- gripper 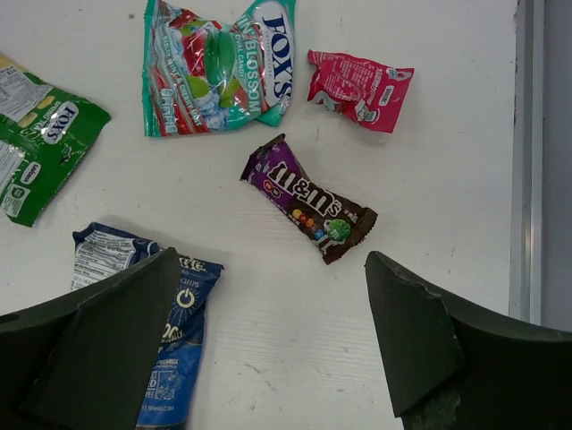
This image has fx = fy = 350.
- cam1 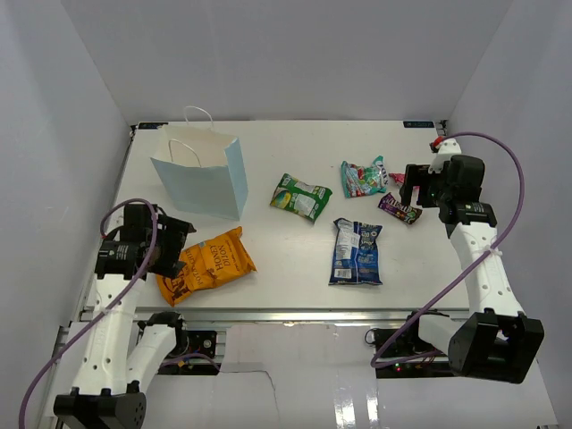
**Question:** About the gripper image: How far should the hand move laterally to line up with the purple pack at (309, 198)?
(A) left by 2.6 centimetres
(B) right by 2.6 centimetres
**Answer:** (B)

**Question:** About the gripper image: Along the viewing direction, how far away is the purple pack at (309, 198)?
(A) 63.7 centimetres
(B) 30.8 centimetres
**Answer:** (B)

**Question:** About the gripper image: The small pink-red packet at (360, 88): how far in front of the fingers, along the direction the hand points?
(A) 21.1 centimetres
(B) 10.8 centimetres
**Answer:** (A)

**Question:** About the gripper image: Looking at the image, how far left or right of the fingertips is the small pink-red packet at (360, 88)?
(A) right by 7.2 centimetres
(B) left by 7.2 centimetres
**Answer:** (A)

